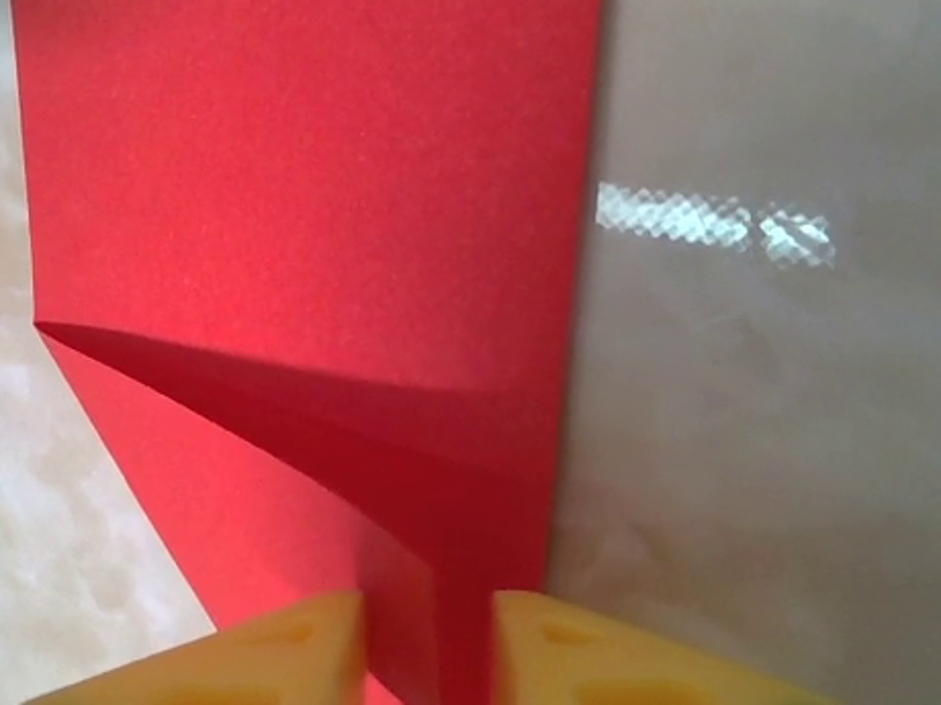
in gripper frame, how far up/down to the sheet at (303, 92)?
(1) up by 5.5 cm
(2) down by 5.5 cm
1
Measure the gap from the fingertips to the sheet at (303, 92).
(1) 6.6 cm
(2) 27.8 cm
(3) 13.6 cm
1
